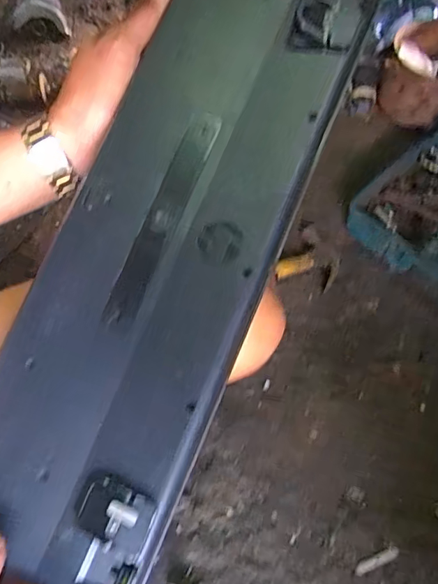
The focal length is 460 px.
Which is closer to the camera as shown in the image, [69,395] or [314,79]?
[69,395]

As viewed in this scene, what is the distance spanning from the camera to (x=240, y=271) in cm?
27.4

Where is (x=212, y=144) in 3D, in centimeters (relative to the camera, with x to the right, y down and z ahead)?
(-0.6, -9.5, 29.8)

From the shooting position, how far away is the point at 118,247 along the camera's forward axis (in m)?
0.280

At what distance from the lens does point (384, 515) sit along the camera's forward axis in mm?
667

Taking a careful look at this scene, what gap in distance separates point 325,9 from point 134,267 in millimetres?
200

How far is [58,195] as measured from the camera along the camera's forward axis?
0.327 m

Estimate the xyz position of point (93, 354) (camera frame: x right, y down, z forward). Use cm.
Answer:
(-7.6, 3.7, 26.7)

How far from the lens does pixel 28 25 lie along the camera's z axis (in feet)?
3.375

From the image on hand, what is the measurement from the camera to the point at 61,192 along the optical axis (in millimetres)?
326

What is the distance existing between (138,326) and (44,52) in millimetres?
1035

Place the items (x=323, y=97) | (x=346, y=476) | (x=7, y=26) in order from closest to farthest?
(x=323, y=97)
(x=346, y=476)
(x=7, y=26)

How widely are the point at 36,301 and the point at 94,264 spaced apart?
41 millimetres

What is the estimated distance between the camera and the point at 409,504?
0.676m

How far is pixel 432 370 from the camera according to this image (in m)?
0.776

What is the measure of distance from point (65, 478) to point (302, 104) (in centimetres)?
26.2

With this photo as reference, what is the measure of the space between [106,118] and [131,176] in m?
0.053

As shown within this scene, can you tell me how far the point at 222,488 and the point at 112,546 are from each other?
0.456 metres

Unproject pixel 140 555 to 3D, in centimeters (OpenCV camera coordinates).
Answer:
(-4.2, 13.4, 23.7)

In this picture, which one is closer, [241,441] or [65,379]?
[65,379]

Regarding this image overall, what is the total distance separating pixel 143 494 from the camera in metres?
0.243

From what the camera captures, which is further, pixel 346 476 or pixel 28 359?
pixel 346 476

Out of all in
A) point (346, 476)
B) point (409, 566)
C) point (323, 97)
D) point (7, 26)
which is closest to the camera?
point (323, 97)
